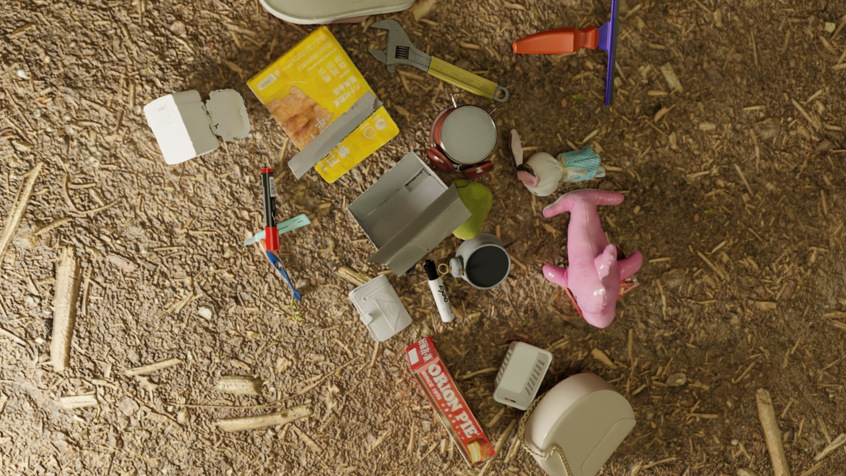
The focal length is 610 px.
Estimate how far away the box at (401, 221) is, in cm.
94.9
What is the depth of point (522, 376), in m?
1.177
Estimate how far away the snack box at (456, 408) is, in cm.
116.1
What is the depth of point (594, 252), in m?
1.054
